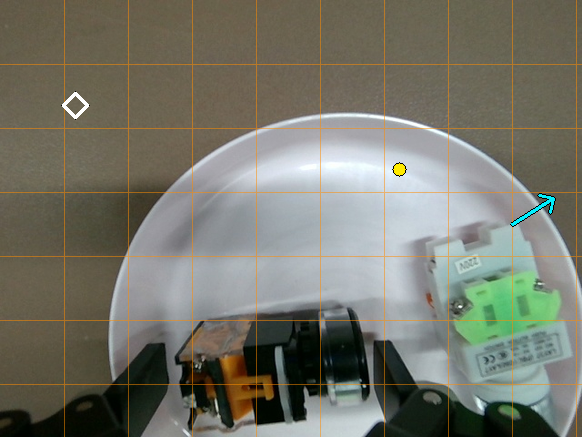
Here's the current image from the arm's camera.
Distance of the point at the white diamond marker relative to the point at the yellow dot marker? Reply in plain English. The point at the yellow dot marker and the point at the white diamond marker are 5.4 inches apart.
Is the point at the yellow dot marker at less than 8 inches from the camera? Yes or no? Yes.
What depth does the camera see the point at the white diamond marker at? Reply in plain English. The distance from the camera to the point at the white diamond marker is 5.8 inches.
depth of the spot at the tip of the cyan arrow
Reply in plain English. As far as I can tell, the spot at the tip of the cyan arrow is 5.7 inches from the camera.
